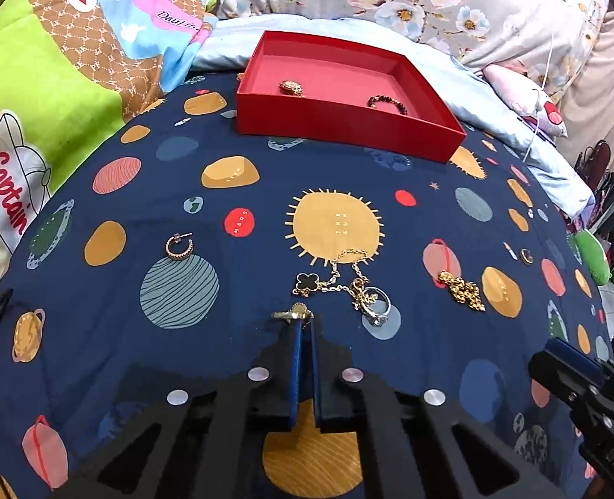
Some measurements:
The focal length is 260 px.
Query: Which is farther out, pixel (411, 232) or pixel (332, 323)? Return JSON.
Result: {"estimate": "pixel (411, 232)"}
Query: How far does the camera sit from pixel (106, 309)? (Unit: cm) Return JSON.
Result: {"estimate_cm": 11.5}
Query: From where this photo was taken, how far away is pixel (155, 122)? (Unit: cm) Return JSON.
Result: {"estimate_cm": 24.2}
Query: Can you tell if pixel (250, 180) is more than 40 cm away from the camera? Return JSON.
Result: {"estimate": false}
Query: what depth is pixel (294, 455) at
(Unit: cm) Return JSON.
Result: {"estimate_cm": 9.2}
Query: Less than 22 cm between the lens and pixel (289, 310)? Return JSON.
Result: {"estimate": true}
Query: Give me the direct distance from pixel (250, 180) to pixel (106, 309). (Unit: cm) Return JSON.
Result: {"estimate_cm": 13.5}
